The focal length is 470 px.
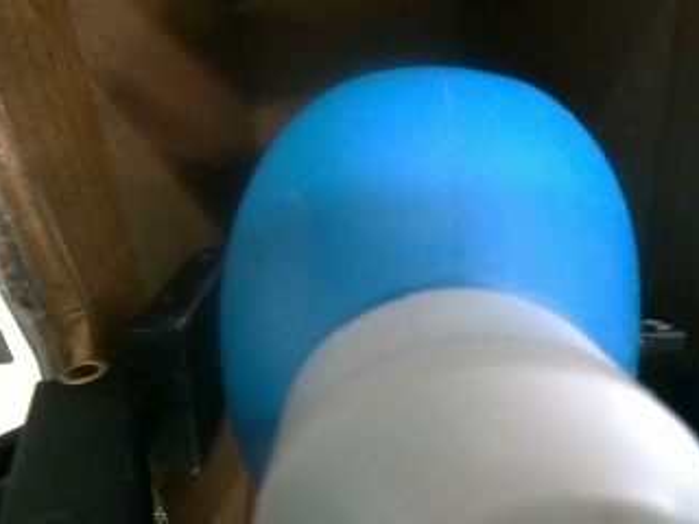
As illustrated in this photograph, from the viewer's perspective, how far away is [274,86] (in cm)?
20.0

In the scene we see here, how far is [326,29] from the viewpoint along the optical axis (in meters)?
0.195

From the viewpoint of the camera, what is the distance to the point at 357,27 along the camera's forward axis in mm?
195

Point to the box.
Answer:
[36, 197]

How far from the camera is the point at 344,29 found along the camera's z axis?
0.640ft
